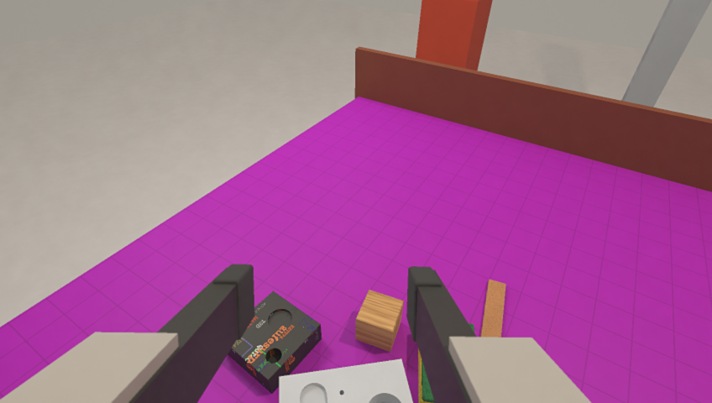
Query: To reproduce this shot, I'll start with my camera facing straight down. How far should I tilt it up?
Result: 51°
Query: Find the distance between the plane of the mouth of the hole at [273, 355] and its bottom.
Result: 0.6 inches
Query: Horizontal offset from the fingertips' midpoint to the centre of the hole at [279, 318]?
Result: 7.4 inches
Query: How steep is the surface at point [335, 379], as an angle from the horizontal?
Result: 0°
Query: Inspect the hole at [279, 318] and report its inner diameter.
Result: 1.1 inches
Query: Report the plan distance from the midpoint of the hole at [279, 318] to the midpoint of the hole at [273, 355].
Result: 1.8 inches
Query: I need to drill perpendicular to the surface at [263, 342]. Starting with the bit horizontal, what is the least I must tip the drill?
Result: 90°
